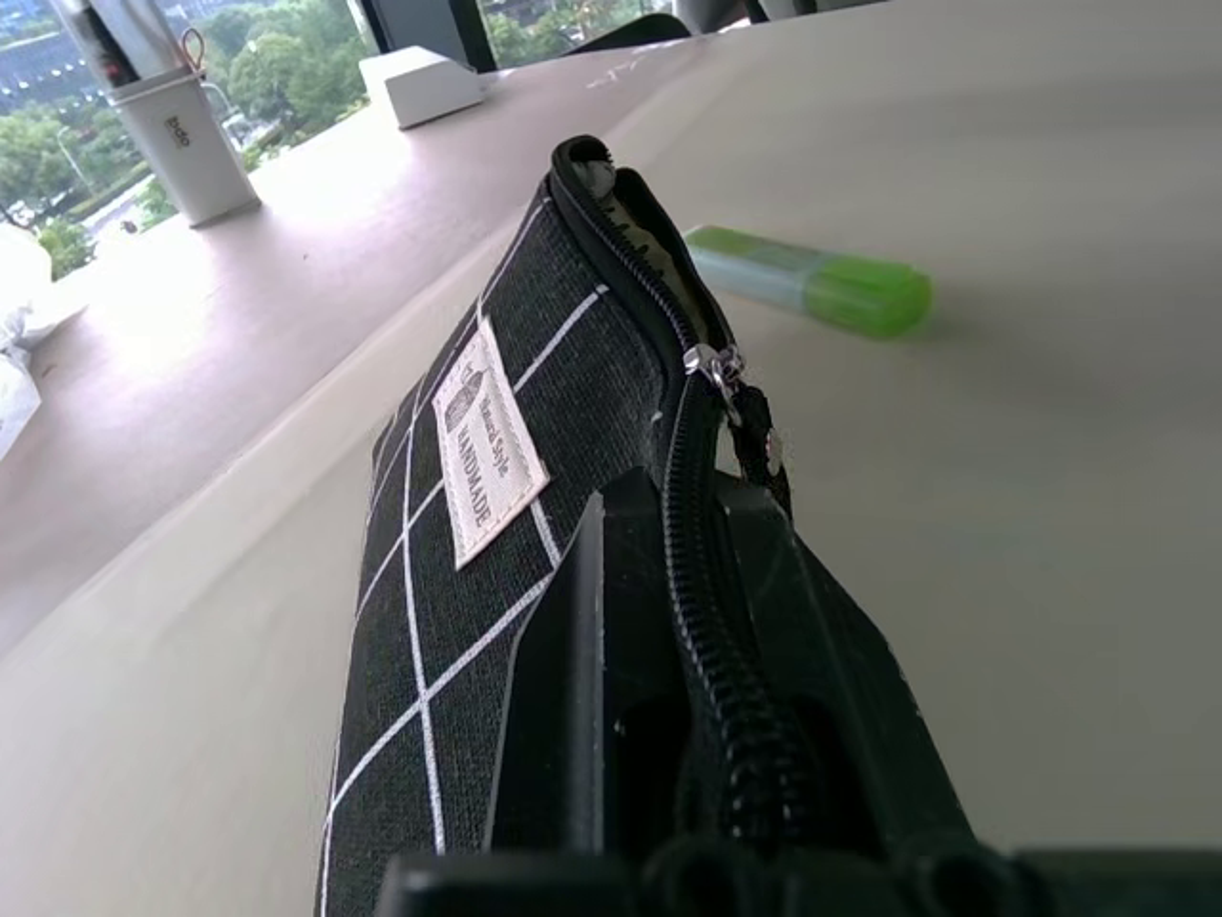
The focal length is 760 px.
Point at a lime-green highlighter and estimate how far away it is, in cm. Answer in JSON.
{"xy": [871, 297], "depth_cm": 24.3}
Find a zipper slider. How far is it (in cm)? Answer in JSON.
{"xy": [722, 367], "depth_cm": 10.5}
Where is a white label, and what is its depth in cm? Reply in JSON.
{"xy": [493, 476], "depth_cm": 14.5}
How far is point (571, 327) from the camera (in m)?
0.138
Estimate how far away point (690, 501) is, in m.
0.079
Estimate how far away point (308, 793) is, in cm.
15.5
